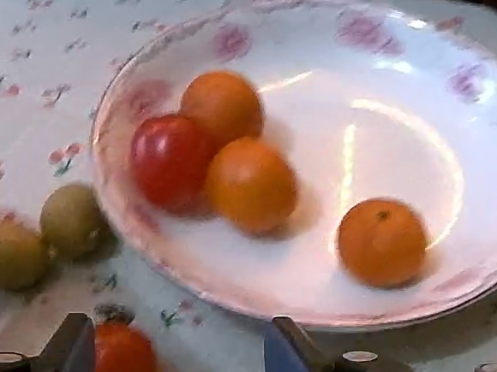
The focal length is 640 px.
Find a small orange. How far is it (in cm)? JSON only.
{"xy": [252, 186], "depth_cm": 22.3}
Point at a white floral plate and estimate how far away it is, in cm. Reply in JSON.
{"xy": [375, 101], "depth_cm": 28.3}
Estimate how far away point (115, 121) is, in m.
0.255
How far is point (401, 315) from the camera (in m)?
0.176
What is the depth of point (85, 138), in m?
0.294
